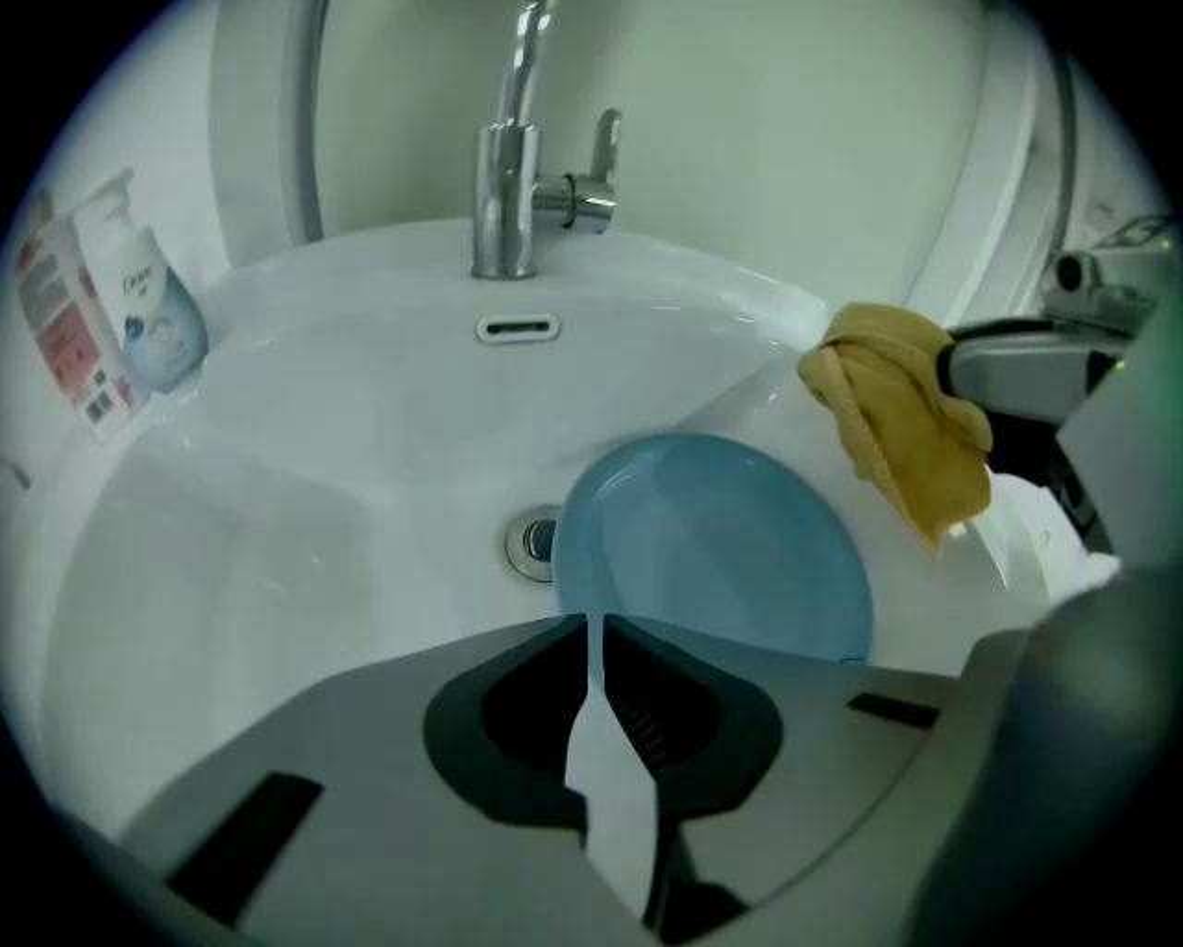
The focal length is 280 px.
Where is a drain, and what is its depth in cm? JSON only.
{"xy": [531, 531], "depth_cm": 20.5}
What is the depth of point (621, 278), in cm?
22.3
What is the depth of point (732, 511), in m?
0.23
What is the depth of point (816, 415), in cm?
25.1
